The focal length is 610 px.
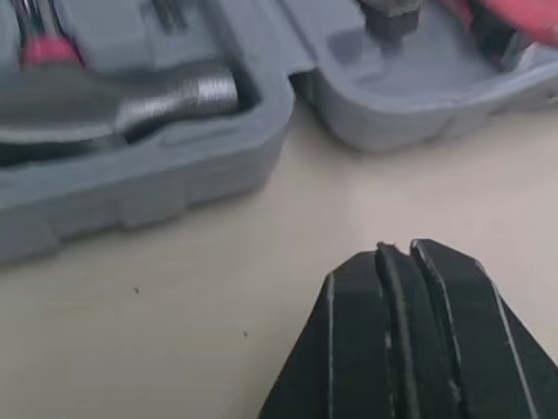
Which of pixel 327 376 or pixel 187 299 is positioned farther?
pixel 187 299

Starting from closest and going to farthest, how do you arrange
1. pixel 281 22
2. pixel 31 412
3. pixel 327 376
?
pixel 327 376 → pixel 31 412 → pixel 281 22

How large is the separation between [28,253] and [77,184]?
1.9 centimetres

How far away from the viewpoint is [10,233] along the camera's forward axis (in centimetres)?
11.4

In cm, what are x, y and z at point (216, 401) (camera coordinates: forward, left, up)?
(11.3, 1.1, -3.5)

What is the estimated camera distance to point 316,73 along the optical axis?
0.134m

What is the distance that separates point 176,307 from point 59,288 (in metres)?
0.023

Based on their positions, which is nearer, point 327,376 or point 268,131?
point 327,376

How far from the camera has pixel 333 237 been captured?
0.435 ft

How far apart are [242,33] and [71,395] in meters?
0.081

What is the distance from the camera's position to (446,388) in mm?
61

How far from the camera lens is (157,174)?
11.6 cm

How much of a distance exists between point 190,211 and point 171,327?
0.089 ft

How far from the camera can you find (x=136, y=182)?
0.115 metres

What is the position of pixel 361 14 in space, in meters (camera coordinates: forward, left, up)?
(0.147, -0.020, 0.048)

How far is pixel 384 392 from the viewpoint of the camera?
61mm

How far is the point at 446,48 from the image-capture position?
0.158m

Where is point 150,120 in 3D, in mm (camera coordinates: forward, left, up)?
(126, 26, 18)

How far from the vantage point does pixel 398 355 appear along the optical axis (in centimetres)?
6.5

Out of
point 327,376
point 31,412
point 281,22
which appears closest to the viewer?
point 327,376

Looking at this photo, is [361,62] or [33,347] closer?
[33,347]

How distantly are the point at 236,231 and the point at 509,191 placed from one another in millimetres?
65

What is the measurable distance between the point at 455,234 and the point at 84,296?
0.257 feet
